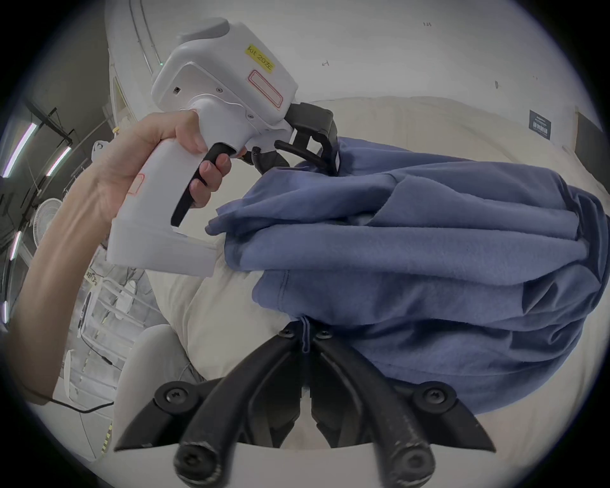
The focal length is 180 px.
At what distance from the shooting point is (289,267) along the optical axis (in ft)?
0.36

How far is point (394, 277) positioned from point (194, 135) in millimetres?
151

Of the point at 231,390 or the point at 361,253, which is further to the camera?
the point at 361,253

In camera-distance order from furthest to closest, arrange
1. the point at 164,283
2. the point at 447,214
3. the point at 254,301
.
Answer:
1. the point at 164,283
2. the point at 254,301
3. the point at 447,214

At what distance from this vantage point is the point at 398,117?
0.32 m

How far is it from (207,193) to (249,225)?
42 millimetres

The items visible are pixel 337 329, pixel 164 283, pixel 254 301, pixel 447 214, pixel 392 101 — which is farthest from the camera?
pixel 392 101

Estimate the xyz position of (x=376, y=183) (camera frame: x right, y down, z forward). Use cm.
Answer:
(4.5, -3.8, 10.3)

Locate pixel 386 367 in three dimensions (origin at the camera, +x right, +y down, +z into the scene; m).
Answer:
(0.043, 0.065, 0.074)

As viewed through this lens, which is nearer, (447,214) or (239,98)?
(447,214)

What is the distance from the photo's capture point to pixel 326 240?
0.10m

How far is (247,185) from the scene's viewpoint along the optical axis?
27.0 centimetres

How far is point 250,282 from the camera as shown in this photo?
0.15 m

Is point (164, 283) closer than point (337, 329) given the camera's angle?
No

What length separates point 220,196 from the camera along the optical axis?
0.915ft

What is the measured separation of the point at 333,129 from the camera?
0.497 ft

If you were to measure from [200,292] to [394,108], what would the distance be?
637mm

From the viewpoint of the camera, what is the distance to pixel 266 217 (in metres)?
0.13

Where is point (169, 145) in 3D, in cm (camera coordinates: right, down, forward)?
(-8.9, -6.5, 8.5)

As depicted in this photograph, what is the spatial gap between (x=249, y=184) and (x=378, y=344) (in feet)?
0.89

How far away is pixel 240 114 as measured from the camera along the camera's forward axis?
112 mm

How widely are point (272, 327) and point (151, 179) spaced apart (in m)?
0.13

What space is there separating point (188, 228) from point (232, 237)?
168mm
